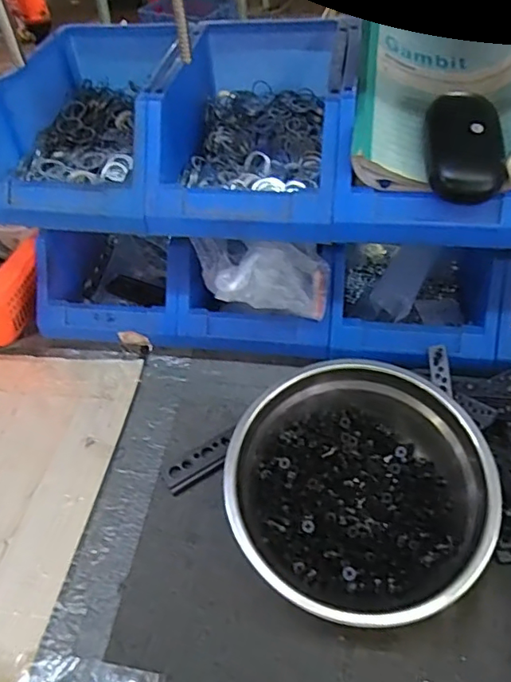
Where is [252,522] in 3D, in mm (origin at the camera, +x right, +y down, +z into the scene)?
(-2, 139, 405)

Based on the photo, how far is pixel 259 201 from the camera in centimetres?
41.9

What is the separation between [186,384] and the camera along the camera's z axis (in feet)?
1.815

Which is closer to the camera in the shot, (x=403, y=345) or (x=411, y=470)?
(x=411, y=470)

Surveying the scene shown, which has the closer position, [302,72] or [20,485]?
[20,485]

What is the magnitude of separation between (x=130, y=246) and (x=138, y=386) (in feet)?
0.651

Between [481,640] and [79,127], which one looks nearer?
[481,640]

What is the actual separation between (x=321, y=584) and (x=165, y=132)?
1.214 feet

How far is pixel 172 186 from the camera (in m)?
0.427

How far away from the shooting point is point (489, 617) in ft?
1.239

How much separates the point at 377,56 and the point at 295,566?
15.91 inches

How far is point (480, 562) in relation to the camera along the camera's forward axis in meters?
0.350

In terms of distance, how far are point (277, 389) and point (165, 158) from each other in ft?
0.695

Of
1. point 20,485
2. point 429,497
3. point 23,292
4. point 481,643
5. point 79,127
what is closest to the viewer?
point 481,643

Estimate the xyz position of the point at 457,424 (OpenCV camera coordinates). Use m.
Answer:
(0.157, 0.065, 0.410)

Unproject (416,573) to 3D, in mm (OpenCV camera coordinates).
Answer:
(117, 168, 383)

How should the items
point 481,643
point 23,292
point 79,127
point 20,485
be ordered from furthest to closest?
point 23,292
point 79,127
point 20,485
point 481,643

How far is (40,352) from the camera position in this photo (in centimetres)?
60.4

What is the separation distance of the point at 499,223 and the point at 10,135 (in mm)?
426

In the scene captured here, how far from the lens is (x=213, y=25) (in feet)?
1.735

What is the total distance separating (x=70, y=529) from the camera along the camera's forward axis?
0.449m

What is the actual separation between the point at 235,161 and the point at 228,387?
0.735ft

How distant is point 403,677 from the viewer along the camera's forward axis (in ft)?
1.175
